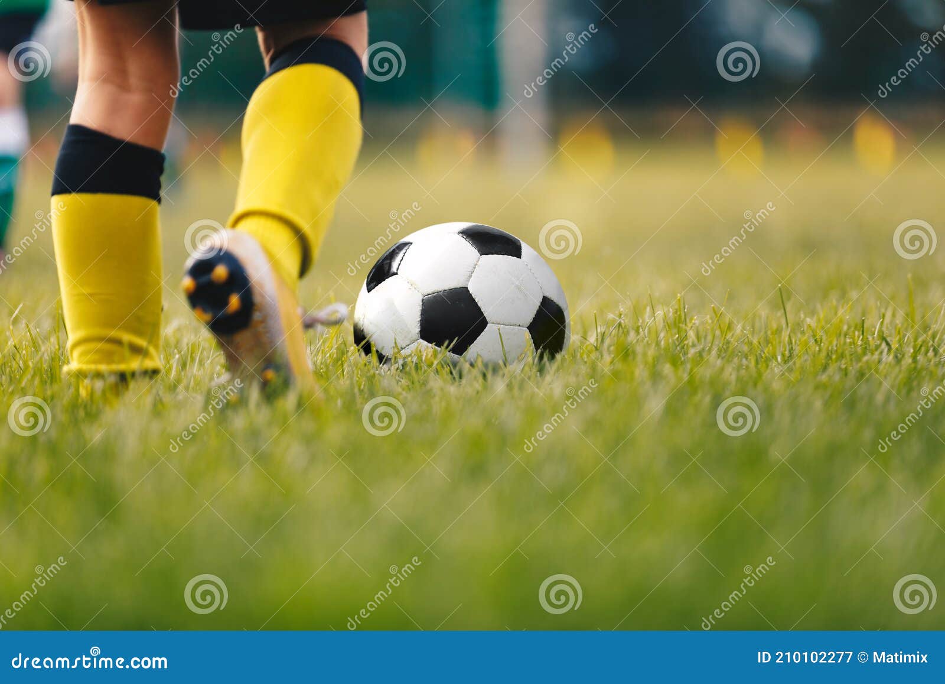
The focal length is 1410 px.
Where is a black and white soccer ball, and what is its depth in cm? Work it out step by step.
Position in the image: (462, 296)
Edges: (358, 296), (566, 300)
Apparent size = √((566 − 358)² + (300 − 296)²) = 208 px
True size ≈ 23.1 cm
Distance from the camera = focal length × true size / apparent size = 1410 × 23.1 / 208 = 156.6 cm
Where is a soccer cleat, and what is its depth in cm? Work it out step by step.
Position in the image: (248, 310)
Edges: (208, 244), (291, 384)
Apparent size = √((291 − 208)² + (384 − 244)²) = 163 px
True size ≈ 14.8 cm
Distance from the camera = focal length × true size / apparent size = 1410 × 14.8 / 163 = 128.0 cm
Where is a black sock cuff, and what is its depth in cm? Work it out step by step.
Position in the image: (106, 165)
Edges: (58, 158), (160, 174)
Apparent size = √((160 − 58)² + (174 − 158)²) = 103 px
True size ≈ 10.3 cm
Distance from the camera = focal length × true size / apparent size = 1410 × 10.3 / 103 = 141.0 cm
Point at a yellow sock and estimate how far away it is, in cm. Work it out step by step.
Position in the image: (300, 151)
Edges: (275, 268), (322, 41)
Apparent size = √((322 − 275)² + (268 − 41)²) = 232 px
True size ≈ 22.9 cm
Distance from the camera = focal length × true size / apparent size = 1410 × 22.9 / 232 = 139.2 cm
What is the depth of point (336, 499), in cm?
115.5
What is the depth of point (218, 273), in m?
1.26
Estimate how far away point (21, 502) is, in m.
1.16
